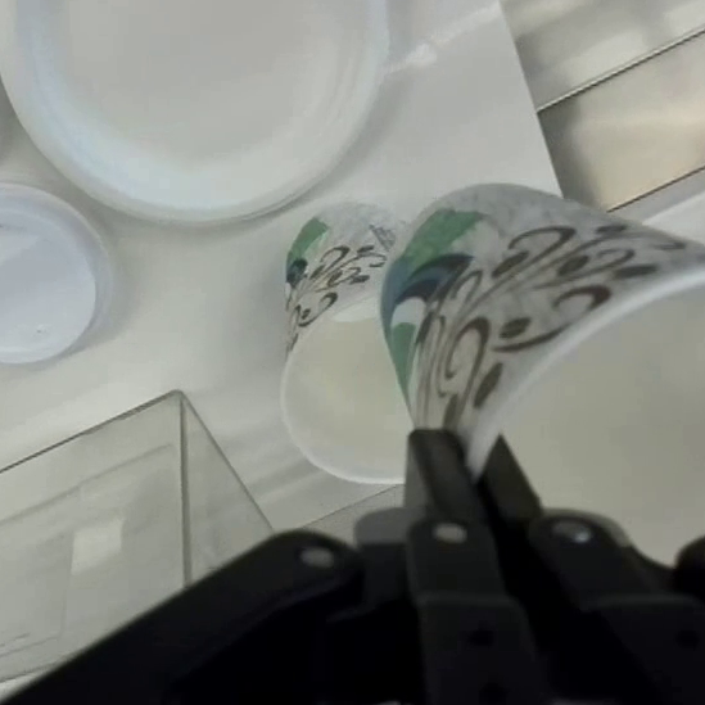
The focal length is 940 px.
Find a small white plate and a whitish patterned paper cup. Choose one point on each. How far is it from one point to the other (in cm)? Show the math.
Small white plate: at (189, 43), depth: about 38.0 cm
Whitish patterned paper cup: at (343, 402), depth: about 37.7 cm
Gap in the image plane: about 15.8 cm
Depth gap = 38.0 - 37.7 = 0.3 cm
Distance = sqrt(gap in the image plane^2 + depth gap^2) = sqrt(15.8^2 + 0.3^2) = 15.8 cm
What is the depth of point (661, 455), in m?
0.215
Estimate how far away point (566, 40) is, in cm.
56.6
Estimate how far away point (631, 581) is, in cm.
11.5
